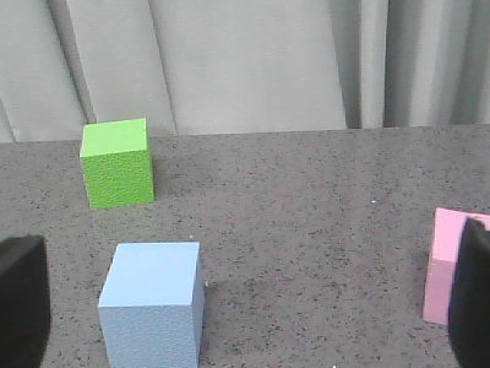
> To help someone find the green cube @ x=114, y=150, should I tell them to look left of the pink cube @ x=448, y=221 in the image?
Yes.
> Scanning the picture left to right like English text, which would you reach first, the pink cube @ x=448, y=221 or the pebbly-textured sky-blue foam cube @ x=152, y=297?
The pebbly-textured sky-blue foam cube.
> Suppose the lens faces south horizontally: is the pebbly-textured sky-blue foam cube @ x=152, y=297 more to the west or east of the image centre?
East.
